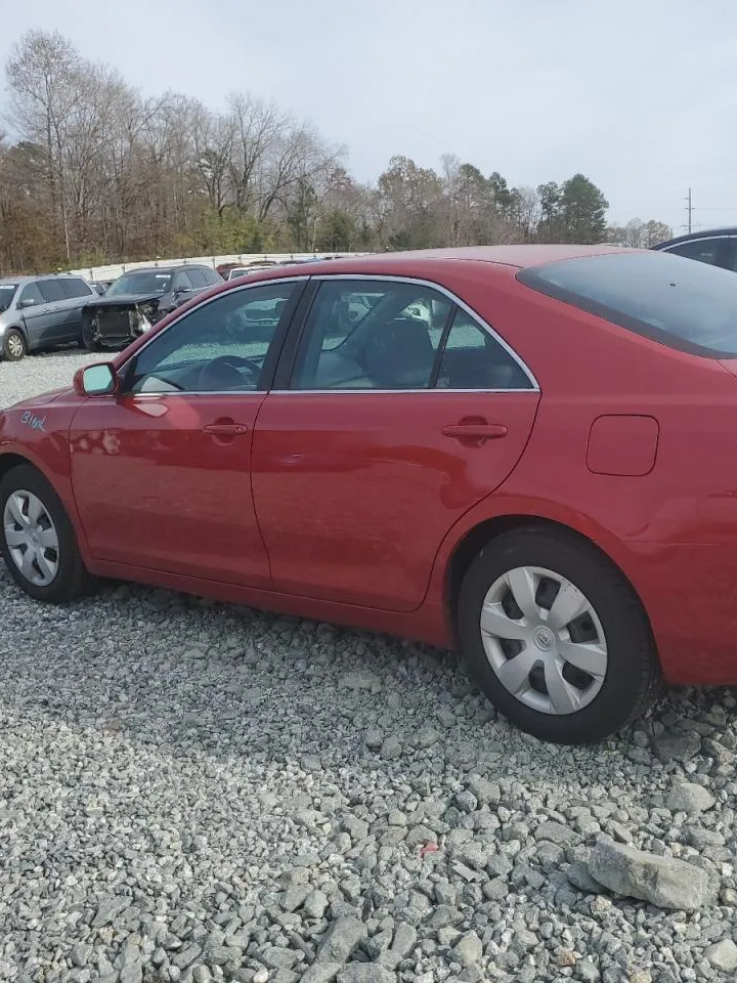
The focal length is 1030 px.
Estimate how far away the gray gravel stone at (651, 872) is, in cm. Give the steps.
Endpoints: (588, 859), (714, 897)
Actual size ≈ 32.6 cm
Apparent size = √((714 − 588)² + (897 − 859)²) = 132 px
Depth = focal length × actual size / apparent size = 1030 × 32.6 / 132 = 254.4 cm
